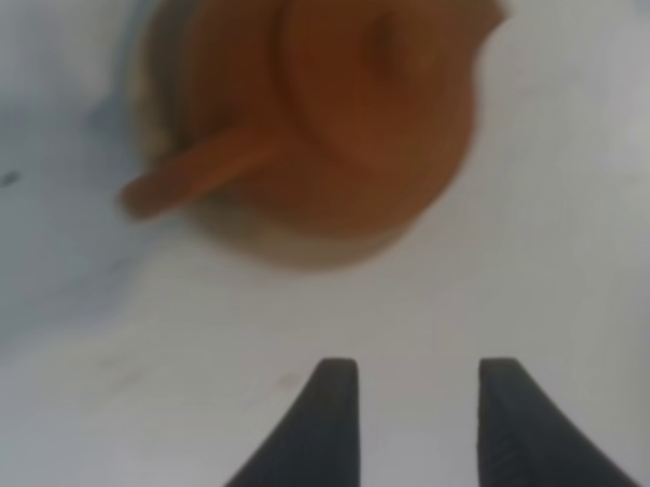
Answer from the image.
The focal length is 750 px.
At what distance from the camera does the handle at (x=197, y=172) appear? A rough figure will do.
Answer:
7 inches
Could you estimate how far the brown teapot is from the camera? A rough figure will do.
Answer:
7 inches
